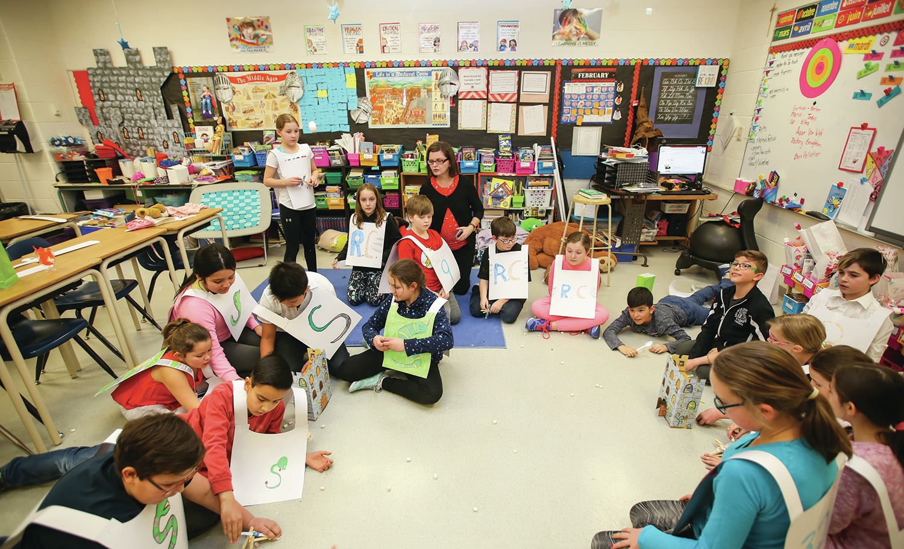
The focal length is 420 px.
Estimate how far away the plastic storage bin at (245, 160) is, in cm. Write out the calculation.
Edge pixels: (232, 161), (255, 158)
Physical span ≈ 27.7 cm
Apparent span = √((255 − 232)² + (161 − 158)²) = 23 px
Depth = focal length × physical span ÷ apparent span = 420 × 27.7 ÷ 23 = 505.8 cm
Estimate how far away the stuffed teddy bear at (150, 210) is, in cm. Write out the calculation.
Edge pixels: (135, 215), (166, 208)
Physical span ≈ 26.0 cm
Apparent span = √((166 − 135)² + (215 − 208)²) = 32 px
Depth = focal length × physical span ÷ apparent span = 420 × 26.0 ÷ 32 = 341.2 cm
